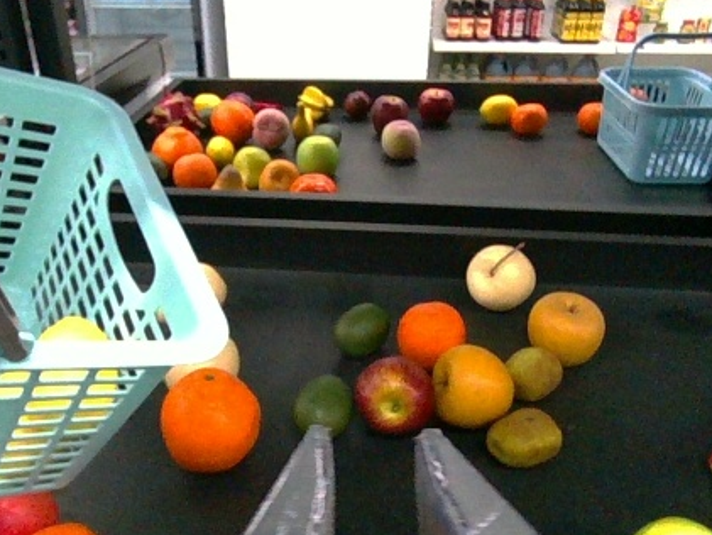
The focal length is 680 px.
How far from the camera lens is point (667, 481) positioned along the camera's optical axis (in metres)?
0.643

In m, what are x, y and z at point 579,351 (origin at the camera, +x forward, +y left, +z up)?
(0.780, -0.253, -0.096)

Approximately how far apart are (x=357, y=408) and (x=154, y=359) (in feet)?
1.318

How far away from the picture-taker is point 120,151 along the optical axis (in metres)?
0.484

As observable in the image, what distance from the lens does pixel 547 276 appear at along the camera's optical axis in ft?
3.172

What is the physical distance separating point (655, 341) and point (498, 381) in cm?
28.1

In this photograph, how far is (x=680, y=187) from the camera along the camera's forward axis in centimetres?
132.7

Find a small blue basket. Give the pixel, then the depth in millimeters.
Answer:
(667, 124), 1271 millimeters

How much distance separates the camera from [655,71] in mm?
1506

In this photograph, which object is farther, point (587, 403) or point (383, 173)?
point (383, 173)

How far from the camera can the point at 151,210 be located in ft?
1.452

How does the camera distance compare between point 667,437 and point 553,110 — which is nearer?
point 667,437

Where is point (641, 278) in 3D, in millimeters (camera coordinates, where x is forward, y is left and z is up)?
(961, -396, -16)

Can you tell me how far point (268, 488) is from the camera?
0.076 meters

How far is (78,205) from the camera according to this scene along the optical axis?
52.0 centimetres

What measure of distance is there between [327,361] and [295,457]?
2.335 ft

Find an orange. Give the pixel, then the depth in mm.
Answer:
(212, 417), 601 mm

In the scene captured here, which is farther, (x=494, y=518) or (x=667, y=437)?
(x=667, y=437)

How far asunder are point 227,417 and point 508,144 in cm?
109.4

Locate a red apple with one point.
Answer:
[396,391]
